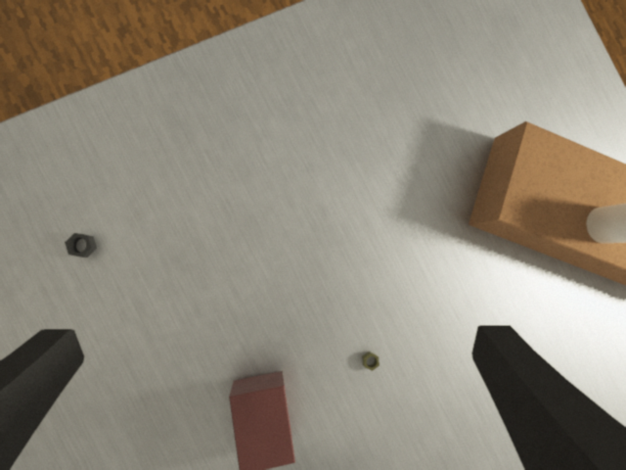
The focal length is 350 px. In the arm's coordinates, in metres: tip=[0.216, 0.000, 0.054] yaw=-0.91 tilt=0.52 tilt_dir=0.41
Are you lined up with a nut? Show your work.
Nut: pixel (374, 364)
Where the gripper would land: (270, 289)
Gap right in the image ≈ 0.064 m
Gap up in the image ≈ -0.048 m
Image right, in the arm's axes = (cos(yaw), sin(yaw)) = (cos(-0.91), sin(-0.91)) = (0.614, -0.790)
Image up, in the arm's axes = (-sin(yaw), cos(yaw)) = (0.790, 0.614)
Move = gap right × image right + gap up × image up = 0.064 × (0.614, -0.790) + (-0.048) × (0.790, 0.614) = (0.001, -0.080) m
Goal = tip + move = (0.216, 0.000) + (0.001, -0.080) = (0.217, -0.080) m
Distance to move = √(0.001² + (-0.080)²) = 0.080 m
Lined up (within 0.02 m)? 0.080 ≥ 0.02, so no
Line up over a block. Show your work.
Block: pixel (261, 422)
Where the gripper would land: (270, 289)
Gap right in the image ≈ -0.006 m
Gap up in the image ≈ -0.068 m
Image right, in the arm's axes = (cos(yaw), sin(yaw)) = (cos(-0.91), sin(-0.91)) = (0.614, -0.790)
Image up, in the arm's axes = (-sin(yaw), cos(yaw)) = (0.790, 0.614)
Move = gap right × image right + gap up × image up = -0.006 × (0.614, -0.790) + (-0.068) × (0.790, 0.614) = (-0.057, -0.037) m
Goal = tip + move = (0.216, 0.000) + (-0.057, -0.037) = (0.159, -0.037) m
Distance to move = √((-0.057)² + (-0.037)²) = 0.068 m
Lined up before the move (within 0.02 m)? 0.068 ≥ 0.02, so no
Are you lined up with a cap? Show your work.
Cap: pixel (607, 224)
Where the gripper would land: (270, 289)
Gap right in the image ≈ 0.191 m
Gap up in the image ≈ 0.037 m
Image right, in the arm's axes = (cos(yaw), sin(yaw)) = (cos(-0.91), sin(-0.91)) = (0.614, -0.790)
Image up, in the arm's axes = (-sin(yaw), cos(yaw)) = (0.790, 0.614)
Move = gap right × image right + gap up × image up = 0.191 × (0.614, -0.790) + 0.037 × (0.790, 0.614) = (0.147, -0.128) m
Goal = tip + move = (0.216, 0.000) + (0.147, -0.128) = (0.363, -0.128) m
Distance to move = √(0.147² + (-0.128)²) = 0.195 m
Lined up (within 0.02 m)? 0.195 ≥ 0.02, so no
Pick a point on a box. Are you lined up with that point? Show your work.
Box: pixel (551, 198)
Where the gripper would land: (270, 289)
Gap right in the image ≈ 0.169 m
Gap up in the image ≈ 0.054 m
Image right, in the arm's axes = (cos(yaw), sin(yaw)) = (cos(-0.91), sin(-0.91)) = (0.614, -0.790)
Image up, in the arm's axes = (-sin(yaw), cos(yaw)) = (0.790, 0.614)
Move = gap right × image right + gap up × image up = 0.169 × (0.614, -0.790) + 0.054 × (0.790, 0.614) = (0.146, -0.100) m
Goal = tip + move = (0.216, 0.000) + (0.146, -0.100) = (0.362, -0.100) m
Distance to move = √(0.146² + (-0.100)²) = 0.177 m
Lined up (within 0.02 m)? 0.177 ≥ 0.02, so no
